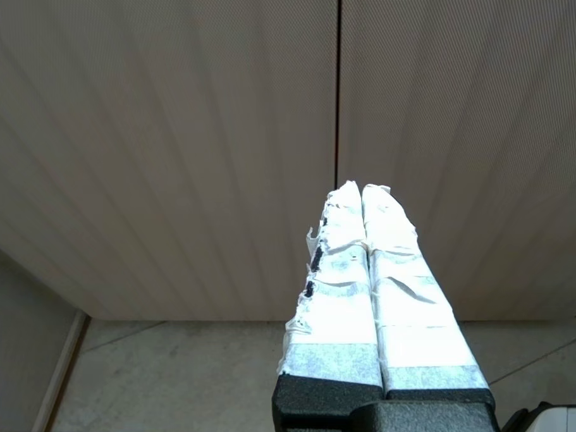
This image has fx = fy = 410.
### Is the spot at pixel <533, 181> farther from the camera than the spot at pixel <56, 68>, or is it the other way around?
The spot at pixel <533, 181>.

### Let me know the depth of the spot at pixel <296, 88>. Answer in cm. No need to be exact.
Around 31 centimeters.

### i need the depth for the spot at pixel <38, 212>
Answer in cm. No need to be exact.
Around 48 centimeters.

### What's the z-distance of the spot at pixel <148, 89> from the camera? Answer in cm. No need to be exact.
Around 32 centimeters.

